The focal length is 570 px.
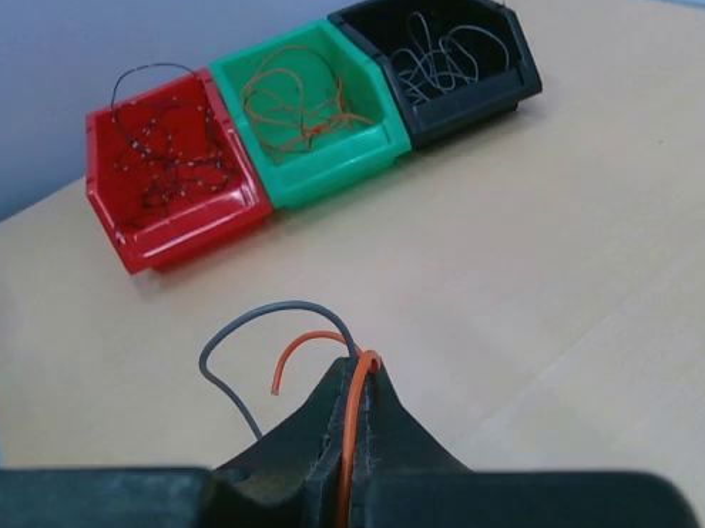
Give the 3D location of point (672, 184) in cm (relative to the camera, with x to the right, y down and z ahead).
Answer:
(22.5, -5.6, 38.6)

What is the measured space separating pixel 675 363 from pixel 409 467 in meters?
0.274

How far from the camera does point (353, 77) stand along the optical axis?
492 millimetres

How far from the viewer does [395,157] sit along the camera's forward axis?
1.566 ft

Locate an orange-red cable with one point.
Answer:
(345, 443)

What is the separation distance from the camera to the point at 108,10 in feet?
2.028

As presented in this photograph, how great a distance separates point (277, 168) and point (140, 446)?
0.221 metres

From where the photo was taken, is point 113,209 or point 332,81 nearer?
point 113,209

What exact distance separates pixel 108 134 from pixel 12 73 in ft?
0.605

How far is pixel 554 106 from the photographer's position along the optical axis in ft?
1.614

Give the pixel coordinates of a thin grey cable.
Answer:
[245, 316]

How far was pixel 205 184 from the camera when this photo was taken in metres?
0.517

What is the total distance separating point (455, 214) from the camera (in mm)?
425

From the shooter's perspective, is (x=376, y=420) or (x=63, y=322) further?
(x=63, y=322)

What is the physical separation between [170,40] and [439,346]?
1.681 feet

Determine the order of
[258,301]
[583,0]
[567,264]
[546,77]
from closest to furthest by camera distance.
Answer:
[567,264] → [258,301] → [546,77] → [583,0]

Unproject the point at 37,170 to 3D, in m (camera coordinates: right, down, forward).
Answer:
(-0.353, -0.105, 0.652)

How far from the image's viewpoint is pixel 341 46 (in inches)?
19.41

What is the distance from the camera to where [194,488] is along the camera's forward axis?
0.033m
